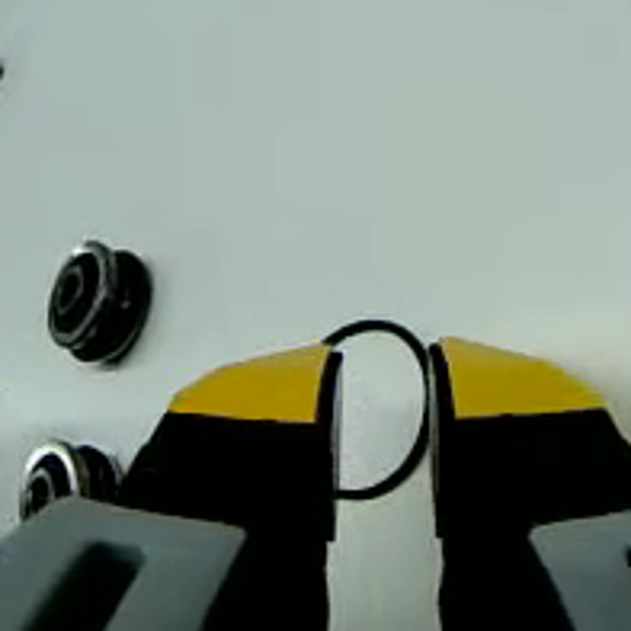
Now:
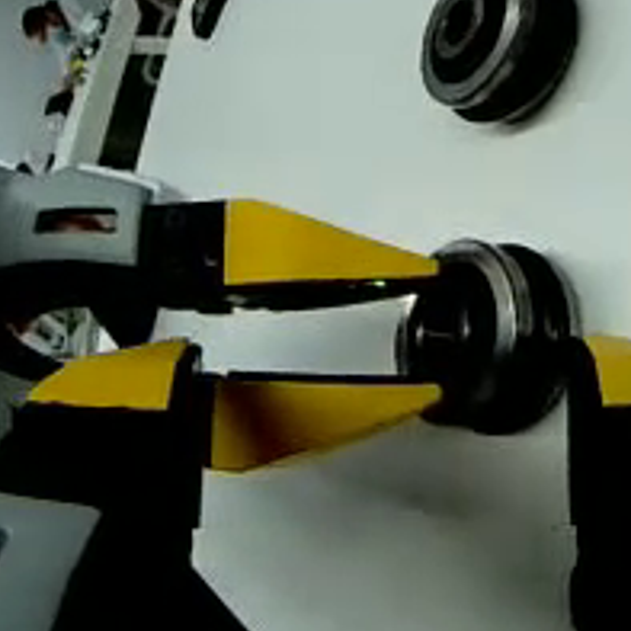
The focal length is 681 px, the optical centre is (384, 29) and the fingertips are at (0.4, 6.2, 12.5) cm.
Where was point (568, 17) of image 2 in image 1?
[142, 296]
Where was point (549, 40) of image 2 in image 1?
[123, 315]
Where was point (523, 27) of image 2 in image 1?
[106, 304]
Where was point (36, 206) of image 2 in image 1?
out of view
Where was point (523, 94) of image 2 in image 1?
[107, 347]
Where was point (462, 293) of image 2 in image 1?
[51, 475]
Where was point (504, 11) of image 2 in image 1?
[96, 290]
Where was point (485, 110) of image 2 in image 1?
[82, 353]
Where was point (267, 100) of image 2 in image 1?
out of view
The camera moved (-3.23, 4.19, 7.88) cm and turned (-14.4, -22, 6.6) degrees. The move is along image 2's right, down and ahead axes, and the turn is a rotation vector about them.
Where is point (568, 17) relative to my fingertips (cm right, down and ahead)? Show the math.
Match in image 1: (142, 296)
Lens distortion: too large to triangulate
Depth ~ 16.1 cm
Right of the camera ~ 4.5 cm
Down from the camera ~ -0.3 cm
From the fingertips = (right, down, depth) - fingertips = (4.5, -0.3, 16.1) - (0.4, 6.2, 12.5) = (4.1, -6.5, 3.6) cm
Between the fingers? no
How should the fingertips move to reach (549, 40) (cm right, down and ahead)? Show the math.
Match in image 1: (123, 315)
Lens distortion: too large to triangulate
Depth ~ 15.6 cm
Right of the camera = (x - centre x) * depth / focal length = (549 - 384) * 15.6 / 681 = 3.8 cm
Down from the camera = (y - centre y) * depth / focal length = (40 - 29) * 15.6 / 681 = 0.3 cm
From the fingertips = (right, down, depth) - fingertips = (3.8, 0.3, 15.6) - (0.4, 6.2, 12.5) = (3.4, -5.9, 3.1) cm
Between the fingers? no
